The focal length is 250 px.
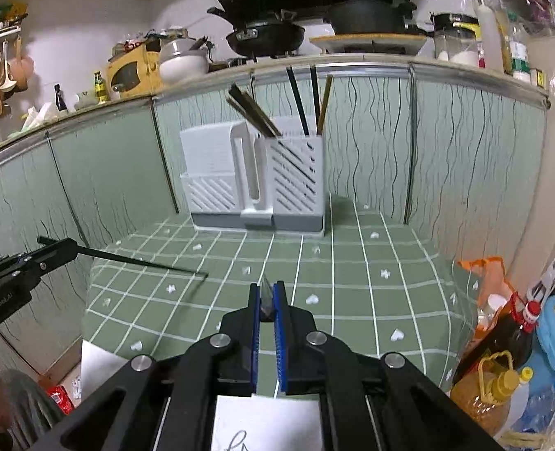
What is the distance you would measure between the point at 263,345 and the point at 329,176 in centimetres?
57.2

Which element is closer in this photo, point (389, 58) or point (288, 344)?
point (288, 344)

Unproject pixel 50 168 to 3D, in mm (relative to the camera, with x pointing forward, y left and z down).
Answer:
(506, 669, -176)

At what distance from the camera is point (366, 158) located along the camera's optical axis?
0.646 m

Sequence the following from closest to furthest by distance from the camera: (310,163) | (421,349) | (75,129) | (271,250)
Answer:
(421,349) → (310,163) → (271,250) → (75,129)

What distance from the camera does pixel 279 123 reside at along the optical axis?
404 mm

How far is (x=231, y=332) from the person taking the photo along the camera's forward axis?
0.284 feet

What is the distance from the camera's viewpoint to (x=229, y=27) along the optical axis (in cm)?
106.8

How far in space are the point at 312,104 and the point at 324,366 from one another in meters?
0.680

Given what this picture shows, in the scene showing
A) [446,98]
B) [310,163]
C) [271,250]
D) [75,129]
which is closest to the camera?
[310,163]

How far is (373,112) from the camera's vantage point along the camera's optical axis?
1.889ft

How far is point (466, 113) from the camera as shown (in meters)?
0.452

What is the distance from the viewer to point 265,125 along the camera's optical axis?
32.9 cm

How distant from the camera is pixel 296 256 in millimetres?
368

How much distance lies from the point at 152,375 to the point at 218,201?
37.2 cm

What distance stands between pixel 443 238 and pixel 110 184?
1.094m

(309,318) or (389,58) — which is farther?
(389,58)

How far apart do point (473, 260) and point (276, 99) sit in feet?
2.557

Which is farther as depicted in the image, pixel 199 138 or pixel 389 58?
pixel 389 58

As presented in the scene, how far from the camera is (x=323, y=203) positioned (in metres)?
0.379

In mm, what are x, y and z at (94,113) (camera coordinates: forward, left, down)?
(612, 599, -377)

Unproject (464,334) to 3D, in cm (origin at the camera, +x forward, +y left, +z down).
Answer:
(24.2, -24.9, 14.0)

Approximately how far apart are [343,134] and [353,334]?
547 millimetres
